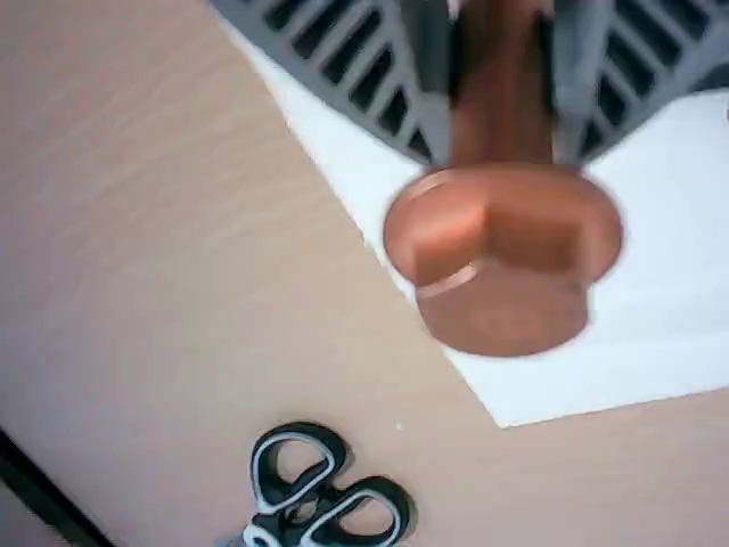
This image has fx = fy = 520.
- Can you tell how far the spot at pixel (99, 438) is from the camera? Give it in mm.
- 256 mm from the camera.
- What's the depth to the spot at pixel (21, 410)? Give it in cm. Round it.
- About 25 cm from the camera.
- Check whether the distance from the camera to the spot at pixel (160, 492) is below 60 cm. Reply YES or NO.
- YES.
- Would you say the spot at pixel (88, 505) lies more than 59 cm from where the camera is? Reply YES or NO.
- NO.
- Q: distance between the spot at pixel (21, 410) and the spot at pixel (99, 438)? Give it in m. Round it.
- Around 0.04 m, point to point.
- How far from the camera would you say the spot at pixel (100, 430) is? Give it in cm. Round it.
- I'd say 26 cm.
